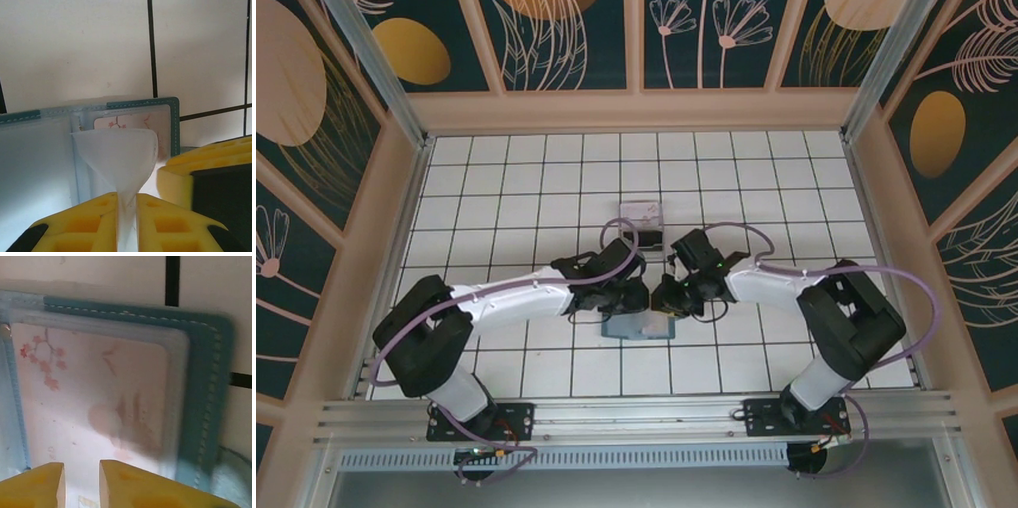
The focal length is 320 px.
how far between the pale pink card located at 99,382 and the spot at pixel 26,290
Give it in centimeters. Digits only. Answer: 4.2
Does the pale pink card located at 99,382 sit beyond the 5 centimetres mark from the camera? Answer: Yes
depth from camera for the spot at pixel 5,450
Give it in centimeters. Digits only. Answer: 12.8
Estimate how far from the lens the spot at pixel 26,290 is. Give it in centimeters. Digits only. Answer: 10.8
